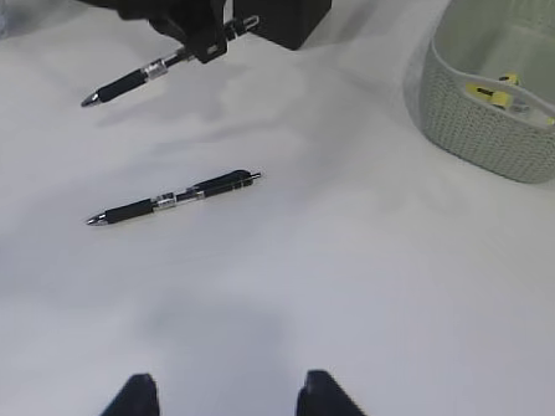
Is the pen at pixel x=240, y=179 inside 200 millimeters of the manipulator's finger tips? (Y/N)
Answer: N.
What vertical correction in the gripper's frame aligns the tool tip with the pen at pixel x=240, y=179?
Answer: 73 millimeters down.
